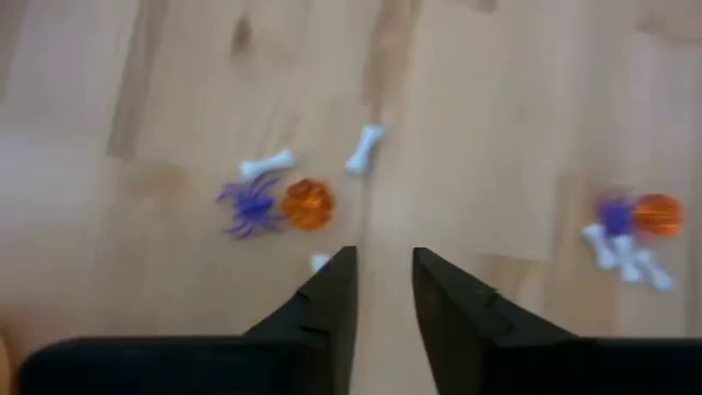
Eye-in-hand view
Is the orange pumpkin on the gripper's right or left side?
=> Left
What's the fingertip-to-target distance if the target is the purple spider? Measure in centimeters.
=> 7.9 centimeters
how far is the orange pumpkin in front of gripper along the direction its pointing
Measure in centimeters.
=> 5.6 centimeters
